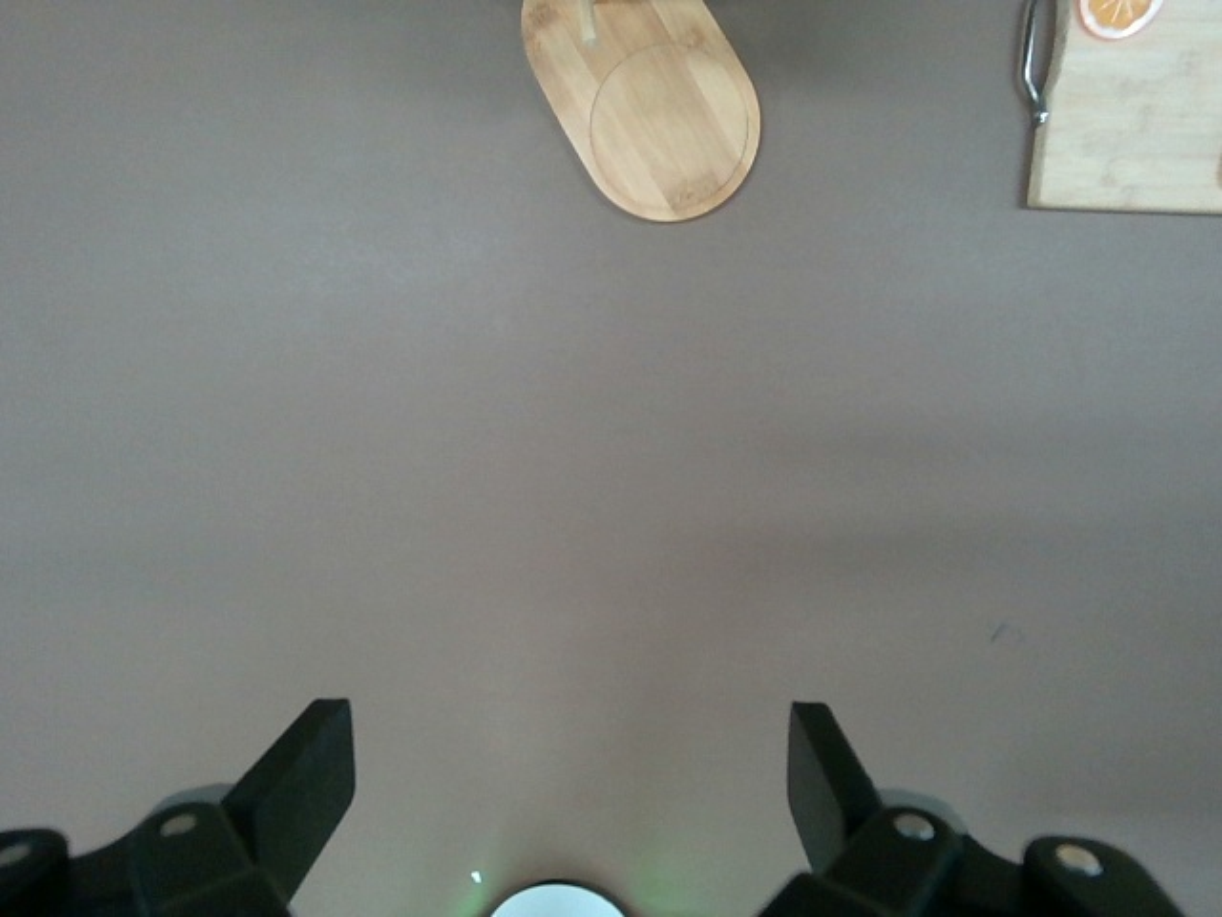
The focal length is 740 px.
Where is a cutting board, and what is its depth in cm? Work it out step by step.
Location: (1131, 138)
Edge pixels: (1125, 39), (1125, 209)
Span in pixels = 209 - 39 = 170 px
Physical span: about 11.9 cm
Depth = focal length * physical span / span in pixels = 740 * 11.9 / 170 = 51.8 cm
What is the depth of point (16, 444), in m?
0.620
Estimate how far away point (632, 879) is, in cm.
68.5
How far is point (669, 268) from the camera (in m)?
0.586
